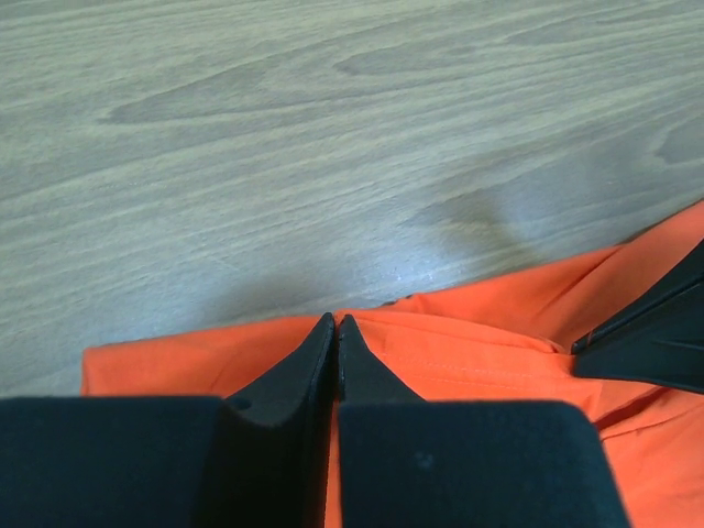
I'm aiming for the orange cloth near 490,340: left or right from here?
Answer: Should be right.
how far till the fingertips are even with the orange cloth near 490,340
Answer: Looks like 0.019 m.
